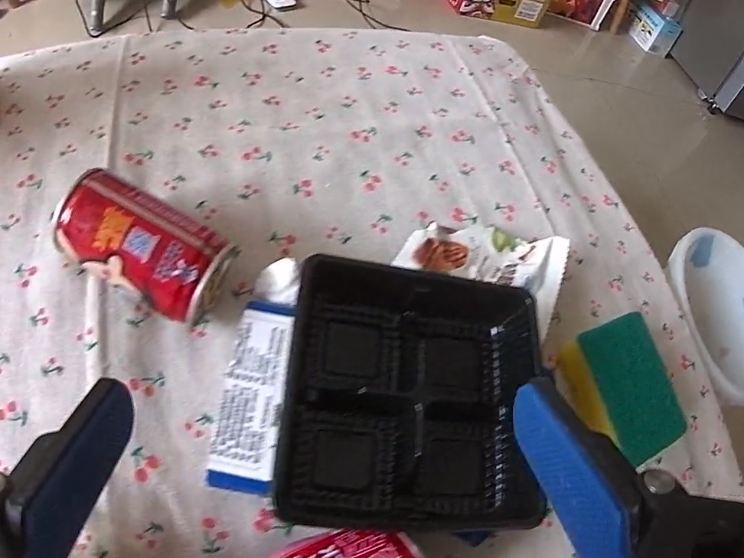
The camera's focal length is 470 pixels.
Is the x-value of the green sponge larger than that of the blue-and-white wrapper in the image?
yes

If you stuck a marker halfway between the blue-and-white wrapper and the green sponge, which side of the marker would the blue-and-white wrapper be on, right or left?
left

Want the snack bag at pixel x=484, y=262 farther from the image centre? Push it from which side, left or right?
left

